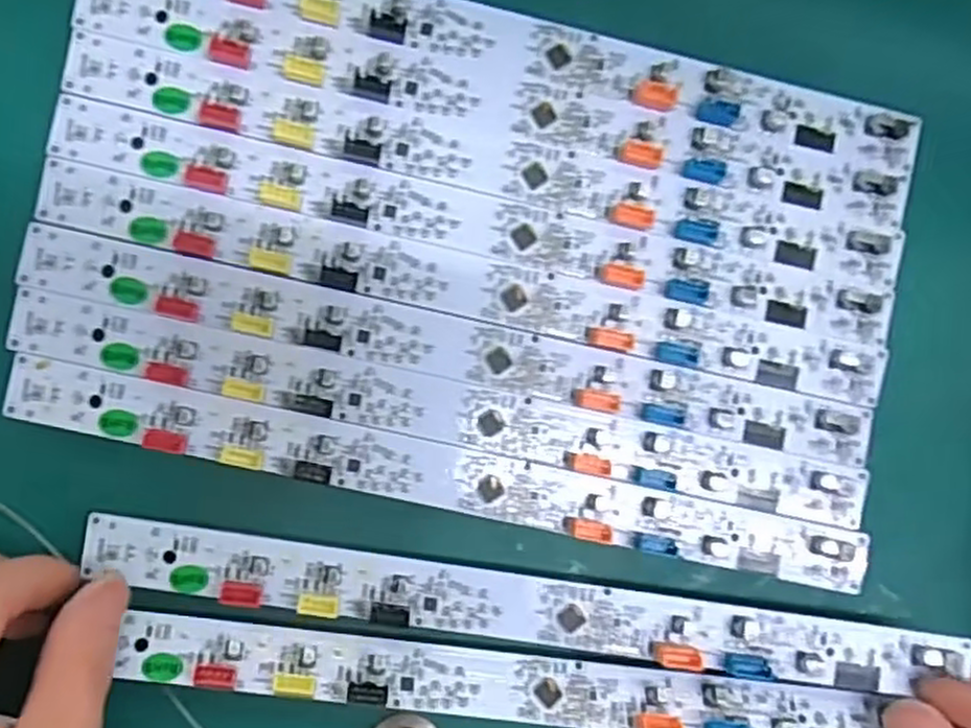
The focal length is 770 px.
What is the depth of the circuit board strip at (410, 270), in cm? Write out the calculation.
Edges: (38, 189), (884, 378)
Physical size ≈ 29.0 cm
Size in pixels = √((884 - 38)² + (378 - 189)²) = 867 px
Depth = focal length · physical size / size in pixels = 770 · 29.0 / 867 = 25.8 cm
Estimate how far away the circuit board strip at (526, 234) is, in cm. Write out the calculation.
Edges: (46, 149), (890, 288)
Physical size ≈ 28.9 cm
Size in pixels = √((890 - 46)² + (288 - 149)²) = 855 px
Depth = focal length · physical size / size in pixels = 770 · 28.9 / 855 = 26.0 cm
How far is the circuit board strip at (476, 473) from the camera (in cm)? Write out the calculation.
Edges: (9, 386), (867, 571)
Physical size ≈ 29.0 cm
Size in pixels = √((867 - 9)² + (571 - 386)²) = 878 px
Depth = focal length · physical size / size in pixels = 770 · 29.0 / 878 = 25.4 cm
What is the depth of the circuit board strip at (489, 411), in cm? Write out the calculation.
Edges: (10, 318), (861, 498)
Physical size ≈ 28.9 cm
Size in pixels = √((861 - 10)² + (498 - 318)²) = 870 px
Depth = focal length · physical size / size in pixels = 770 · 28.9 / 870 = 25.6 cm
